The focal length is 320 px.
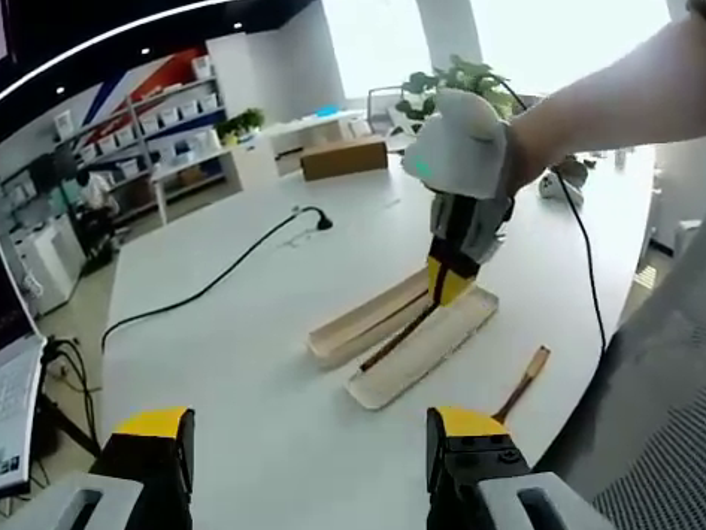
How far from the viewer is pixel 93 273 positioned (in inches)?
114.81

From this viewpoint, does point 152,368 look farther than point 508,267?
No

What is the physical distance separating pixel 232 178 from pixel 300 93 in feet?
9.215

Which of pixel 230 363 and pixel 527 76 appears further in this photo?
pixel 527 76

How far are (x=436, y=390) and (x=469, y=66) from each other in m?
1.012

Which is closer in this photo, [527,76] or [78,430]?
[78,430]

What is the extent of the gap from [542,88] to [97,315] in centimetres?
419.6

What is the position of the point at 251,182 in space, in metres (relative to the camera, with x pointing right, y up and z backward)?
(-0.969, 0.797, -2.867)

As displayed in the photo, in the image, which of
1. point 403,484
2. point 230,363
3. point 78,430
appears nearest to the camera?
point 403,484

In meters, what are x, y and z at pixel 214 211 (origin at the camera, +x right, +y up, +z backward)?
(-0.479, 0.189, -1.013)

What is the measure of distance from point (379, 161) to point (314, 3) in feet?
14.701

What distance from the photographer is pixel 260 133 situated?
299.5cm

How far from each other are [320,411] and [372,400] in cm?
5.8

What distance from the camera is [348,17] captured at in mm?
3287

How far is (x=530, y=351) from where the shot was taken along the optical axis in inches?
13.02

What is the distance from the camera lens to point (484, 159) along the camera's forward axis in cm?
19.4

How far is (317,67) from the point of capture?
14.192 ft

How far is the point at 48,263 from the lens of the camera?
2163mm

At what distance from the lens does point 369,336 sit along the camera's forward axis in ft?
1.277

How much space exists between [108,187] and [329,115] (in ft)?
10.869

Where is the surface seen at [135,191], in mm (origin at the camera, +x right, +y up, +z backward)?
(-3639, 1258, -4307)

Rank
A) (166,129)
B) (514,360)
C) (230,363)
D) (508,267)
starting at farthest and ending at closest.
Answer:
(166,129), (508,267), (230,363), (514,360)

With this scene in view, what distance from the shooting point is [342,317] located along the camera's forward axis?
0.412 meters
